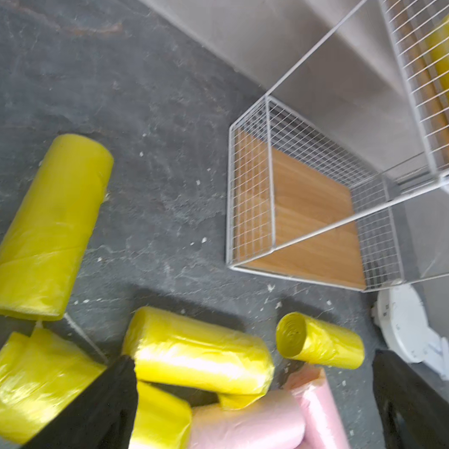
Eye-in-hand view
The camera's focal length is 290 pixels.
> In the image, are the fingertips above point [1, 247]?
No.
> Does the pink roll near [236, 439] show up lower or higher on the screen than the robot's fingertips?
In the photo, the pink roll near [236, 439] appears lower than the robot's fingertips.
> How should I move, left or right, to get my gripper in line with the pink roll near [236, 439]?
Left, judging by the image.
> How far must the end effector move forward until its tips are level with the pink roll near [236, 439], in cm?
Roughly 7.1 cm.
